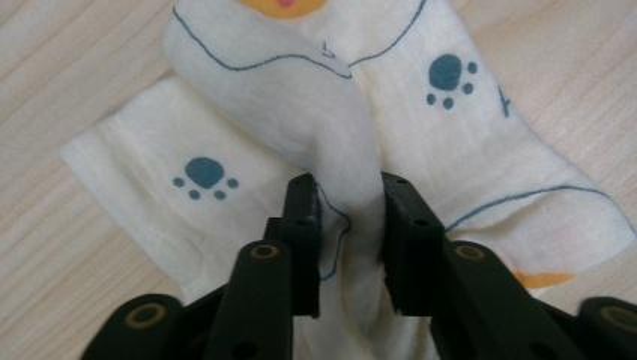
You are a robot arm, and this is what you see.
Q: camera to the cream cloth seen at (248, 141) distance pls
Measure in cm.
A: I'd estimate 9.1 cm.
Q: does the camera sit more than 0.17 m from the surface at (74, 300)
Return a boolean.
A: False
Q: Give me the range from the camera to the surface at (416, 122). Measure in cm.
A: 9.0 cm or so.
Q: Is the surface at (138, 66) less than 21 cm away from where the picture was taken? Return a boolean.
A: True
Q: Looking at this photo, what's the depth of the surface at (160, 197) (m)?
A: Estimated at 0.093 m.
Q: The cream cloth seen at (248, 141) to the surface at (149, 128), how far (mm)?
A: approx 28 mm
